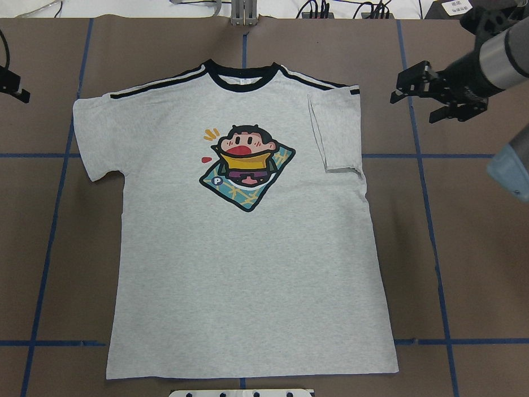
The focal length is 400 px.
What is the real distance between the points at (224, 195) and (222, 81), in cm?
30.1
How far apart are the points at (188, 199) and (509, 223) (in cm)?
69.5
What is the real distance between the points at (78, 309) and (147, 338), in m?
0.152
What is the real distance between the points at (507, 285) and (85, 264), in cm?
86.1
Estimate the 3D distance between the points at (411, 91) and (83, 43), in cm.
80.4
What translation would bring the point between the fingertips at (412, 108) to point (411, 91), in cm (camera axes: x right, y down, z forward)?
-2.9, -1.3, -6.6
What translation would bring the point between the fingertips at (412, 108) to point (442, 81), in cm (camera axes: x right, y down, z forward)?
0.4, -1.5, -11.1
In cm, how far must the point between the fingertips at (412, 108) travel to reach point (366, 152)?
18.2
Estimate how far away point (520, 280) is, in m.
0.808
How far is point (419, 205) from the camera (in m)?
0.858
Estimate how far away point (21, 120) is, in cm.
92.9
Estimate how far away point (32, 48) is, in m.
0.999
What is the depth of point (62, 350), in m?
0.749
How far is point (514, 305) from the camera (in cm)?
79.1
